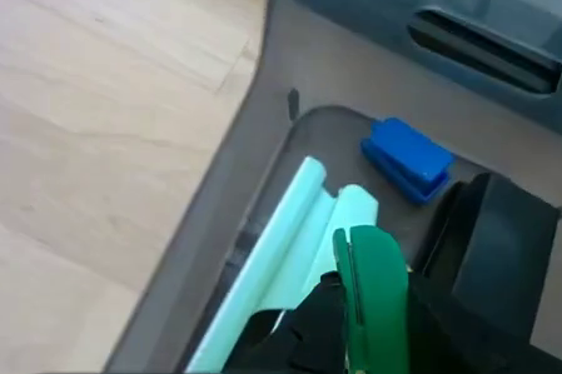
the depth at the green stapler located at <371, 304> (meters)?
about 0.093 meters
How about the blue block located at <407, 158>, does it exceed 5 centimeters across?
no
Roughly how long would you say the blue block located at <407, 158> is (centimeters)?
about 3.8 centimeters
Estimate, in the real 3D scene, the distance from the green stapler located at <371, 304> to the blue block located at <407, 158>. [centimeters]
about 8.9 centimeters
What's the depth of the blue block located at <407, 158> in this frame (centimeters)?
about 16.6 centimeters
